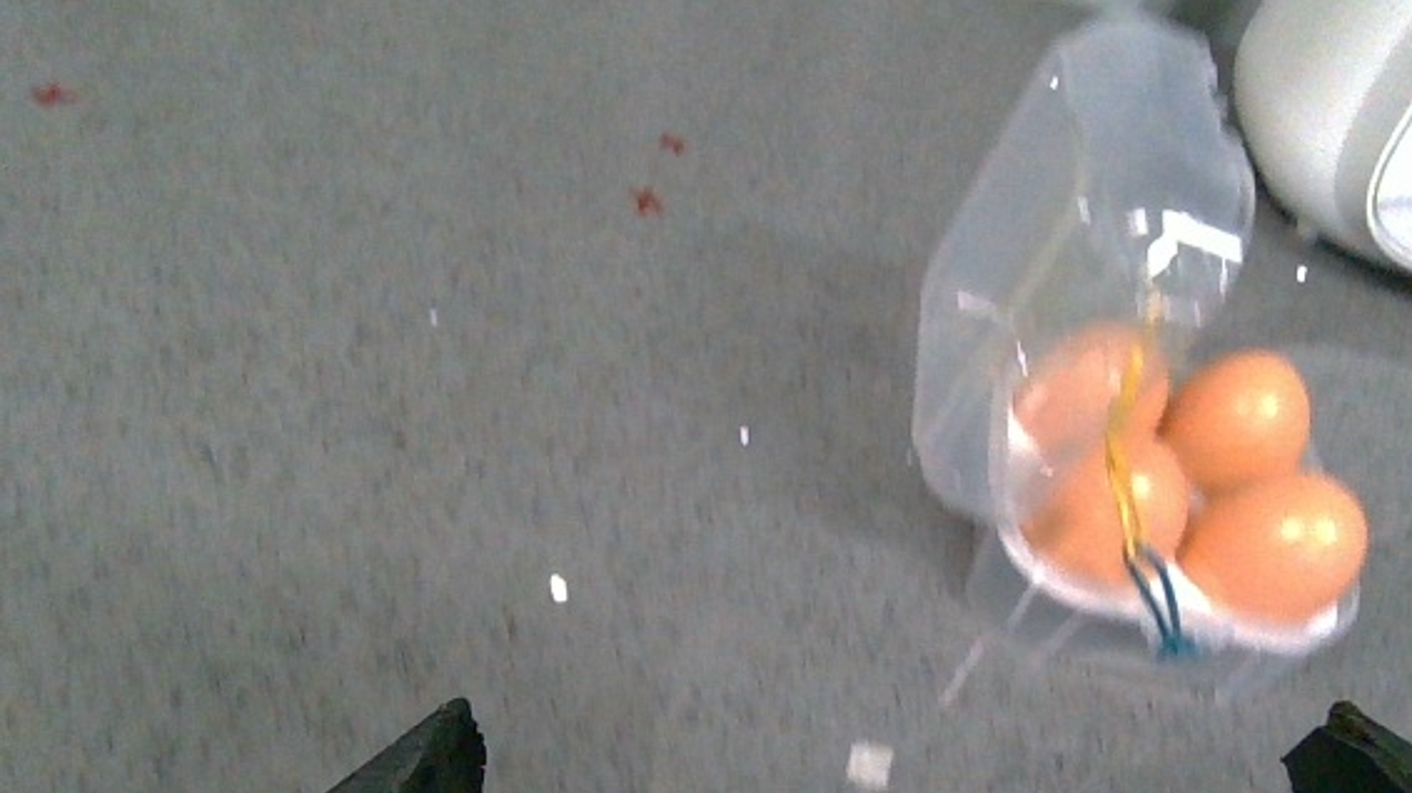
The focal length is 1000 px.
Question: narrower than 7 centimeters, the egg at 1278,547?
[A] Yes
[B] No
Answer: A

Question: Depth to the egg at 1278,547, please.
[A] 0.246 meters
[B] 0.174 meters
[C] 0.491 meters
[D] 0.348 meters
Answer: A

